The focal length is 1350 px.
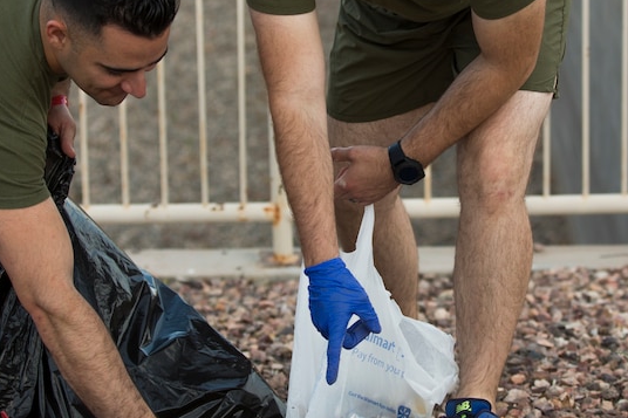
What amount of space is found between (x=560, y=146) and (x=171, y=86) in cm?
301

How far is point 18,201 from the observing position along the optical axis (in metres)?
2.60

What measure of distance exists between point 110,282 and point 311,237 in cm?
51

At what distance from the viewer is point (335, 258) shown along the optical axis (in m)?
2.89

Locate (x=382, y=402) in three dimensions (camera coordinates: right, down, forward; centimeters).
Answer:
(15, 43, 301)

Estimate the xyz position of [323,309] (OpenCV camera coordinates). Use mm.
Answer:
(21, 211, 2848)

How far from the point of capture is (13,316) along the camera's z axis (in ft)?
10.0

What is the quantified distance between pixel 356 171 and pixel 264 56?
0.39 metres

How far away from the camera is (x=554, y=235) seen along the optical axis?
9.30 m

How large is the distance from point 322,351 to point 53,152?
0.78 m

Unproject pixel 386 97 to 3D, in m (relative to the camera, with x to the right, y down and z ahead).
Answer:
(0.18, -0.28, 3.34)

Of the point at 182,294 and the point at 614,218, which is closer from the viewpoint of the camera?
the point at 182,294

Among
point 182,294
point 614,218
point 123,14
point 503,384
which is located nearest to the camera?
point 123,14

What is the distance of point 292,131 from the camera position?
2.92 m

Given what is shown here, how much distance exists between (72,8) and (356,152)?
36.2 inches

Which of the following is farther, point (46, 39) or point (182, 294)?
point (182, 294)

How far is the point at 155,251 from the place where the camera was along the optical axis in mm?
4908

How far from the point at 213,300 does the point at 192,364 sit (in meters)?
1.29

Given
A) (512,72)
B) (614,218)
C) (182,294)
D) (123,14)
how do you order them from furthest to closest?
(614,218) > (182,294) > (512,72) > (123,14)

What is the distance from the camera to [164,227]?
934 centimetres

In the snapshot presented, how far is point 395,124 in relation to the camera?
11.1 feet

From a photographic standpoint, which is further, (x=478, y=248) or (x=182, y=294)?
(x=182, y=294)

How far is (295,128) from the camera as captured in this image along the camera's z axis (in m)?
2.92
